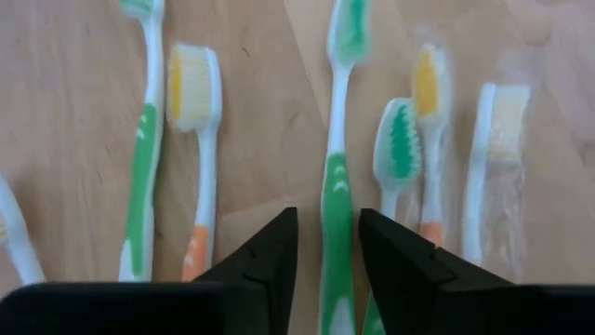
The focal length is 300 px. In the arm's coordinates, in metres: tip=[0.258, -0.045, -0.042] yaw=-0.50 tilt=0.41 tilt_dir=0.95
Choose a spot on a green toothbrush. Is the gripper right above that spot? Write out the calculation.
Green toothbrush: pixel (337, 177)
Going straight down, the gripper lands at: (326, 219)
Gap right in the image ≈ 0.003 m
Gap up in the image ≈ 0.015 m
Image right, in the arm's axes = (cos(yaw), sin(yaw)) = (cos(-0.50), sin(-0.50)) = (0.878, -0.479)
Image up, in the arm's axes = (-sin(yaw), cos(yaw)) = (0.479, 0.878)
Move = gap right × image right + gap up × image up = 0.003 × (0.878, -0.479) + 0.015 × (0.479, 0.878) = (0.010, 0.012) m
Goal = tip + move = (0.258, -0.045) + (0.010, 0.012) = (0.268, -0.033) m
Length of the move = √(0.010² + 0.012²) = 0.016 m
Lined up (within 0.02 m)? 0.016 < 0.02, so yes
